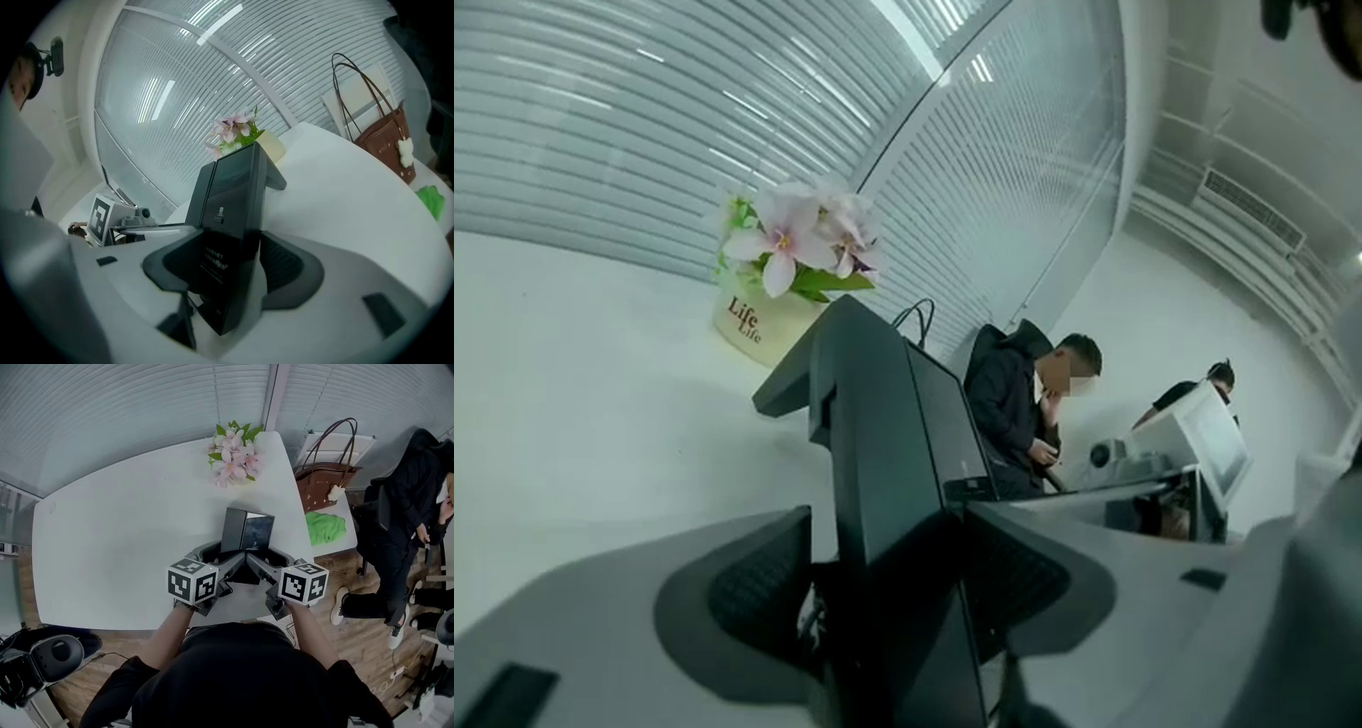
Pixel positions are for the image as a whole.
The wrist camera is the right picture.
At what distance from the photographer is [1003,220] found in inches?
30.34

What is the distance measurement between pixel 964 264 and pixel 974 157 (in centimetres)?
30.0

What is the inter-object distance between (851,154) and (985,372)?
774 mm

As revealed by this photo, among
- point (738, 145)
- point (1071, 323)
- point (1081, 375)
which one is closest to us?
point (738, 145)

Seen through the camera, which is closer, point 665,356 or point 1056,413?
point 665,356

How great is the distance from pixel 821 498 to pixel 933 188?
608 mm

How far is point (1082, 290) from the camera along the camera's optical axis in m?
2.047

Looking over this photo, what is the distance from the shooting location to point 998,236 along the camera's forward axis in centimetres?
80.2

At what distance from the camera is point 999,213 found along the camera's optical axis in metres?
0.737

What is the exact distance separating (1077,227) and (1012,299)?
0.614 m

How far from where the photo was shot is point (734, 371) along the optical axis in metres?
0.208

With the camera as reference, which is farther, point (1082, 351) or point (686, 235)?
point (1082, 351)

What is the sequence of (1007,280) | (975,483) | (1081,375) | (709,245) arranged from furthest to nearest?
(1007,280)
(1081,375)
(709,245)
(975,483)

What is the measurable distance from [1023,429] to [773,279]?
983mm

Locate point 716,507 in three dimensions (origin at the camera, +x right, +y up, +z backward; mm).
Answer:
(-100, -76, -110)

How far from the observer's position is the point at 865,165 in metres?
0.395

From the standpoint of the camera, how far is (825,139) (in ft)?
1.092

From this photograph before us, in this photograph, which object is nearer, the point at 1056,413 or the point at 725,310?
the point at 725,310

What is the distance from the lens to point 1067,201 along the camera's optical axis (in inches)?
38.90

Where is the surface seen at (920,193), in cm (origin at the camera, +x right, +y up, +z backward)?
(3.1, 35.6, -51.2)

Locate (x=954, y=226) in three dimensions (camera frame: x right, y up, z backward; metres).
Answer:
(0.120, 0.351, -0.641)

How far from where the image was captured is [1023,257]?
1.002m

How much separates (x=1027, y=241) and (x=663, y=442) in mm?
1145
